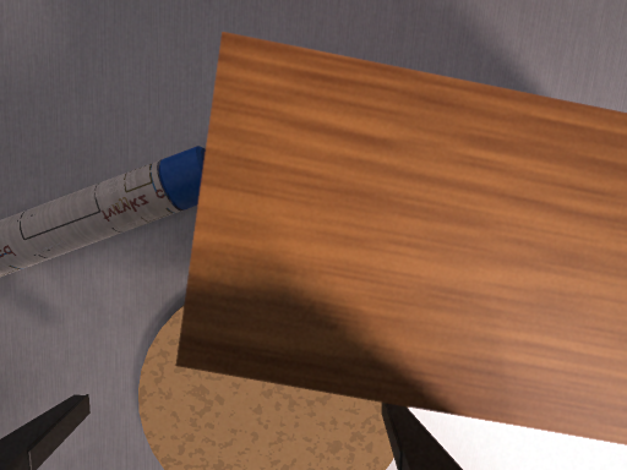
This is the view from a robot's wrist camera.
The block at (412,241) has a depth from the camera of 6.4 cm.
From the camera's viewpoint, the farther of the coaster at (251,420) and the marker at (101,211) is the coaster.
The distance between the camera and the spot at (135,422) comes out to 14.6 cm.
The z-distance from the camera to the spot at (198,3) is 12.0 cm.
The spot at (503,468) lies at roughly 14.8 cm from the camera.
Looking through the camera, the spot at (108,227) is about 11.8 cm away.
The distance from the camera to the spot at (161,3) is 12.0 cm.
